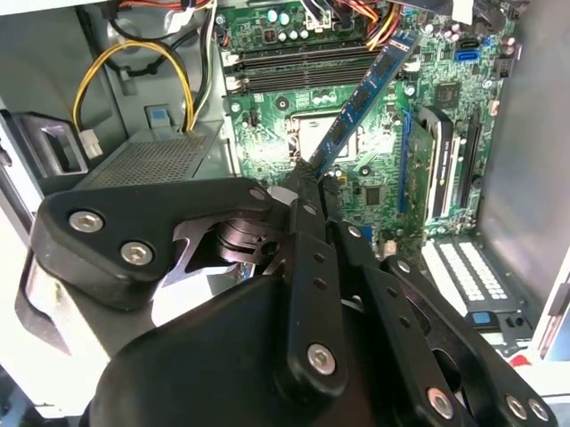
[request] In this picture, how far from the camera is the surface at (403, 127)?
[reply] 32.6 cm
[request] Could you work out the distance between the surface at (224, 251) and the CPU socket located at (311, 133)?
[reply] 23.9 cm
